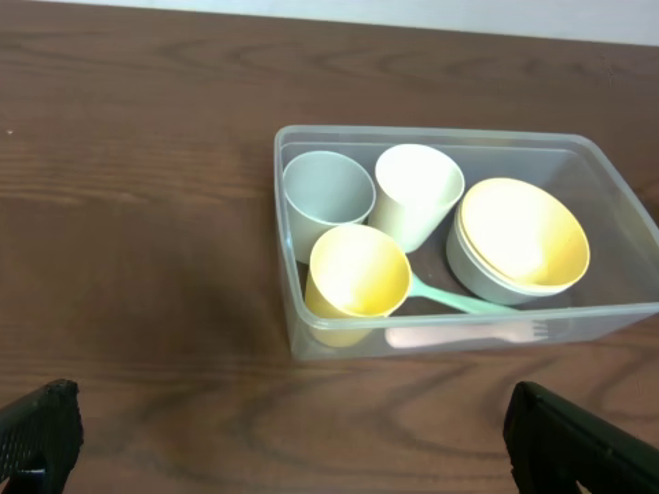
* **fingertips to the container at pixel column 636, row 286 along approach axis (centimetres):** 25.0
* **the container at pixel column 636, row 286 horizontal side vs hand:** right
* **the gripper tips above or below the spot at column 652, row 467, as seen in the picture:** above
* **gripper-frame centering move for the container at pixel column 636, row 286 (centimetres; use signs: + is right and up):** (29.4, -12.1)
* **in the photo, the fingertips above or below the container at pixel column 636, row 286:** below
